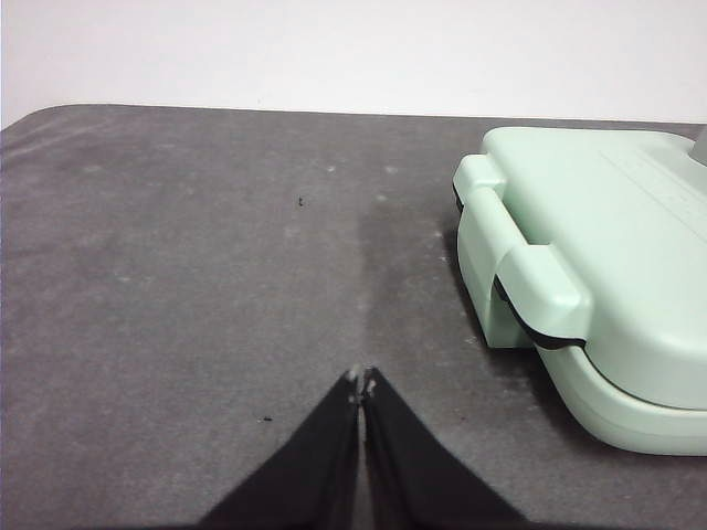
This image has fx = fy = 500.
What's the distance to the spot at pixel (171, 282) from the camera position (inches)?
13.7in

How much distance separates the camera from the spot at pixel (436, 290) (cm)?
35.4cm

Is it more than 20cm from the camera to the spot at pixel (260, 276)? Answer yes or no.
Yes

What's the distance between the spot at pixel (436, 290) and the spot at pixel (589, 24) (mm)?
510mm

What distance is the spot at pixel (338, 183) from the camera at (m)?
0.496m

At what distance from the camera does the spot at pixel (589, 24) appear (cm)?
65.5cm

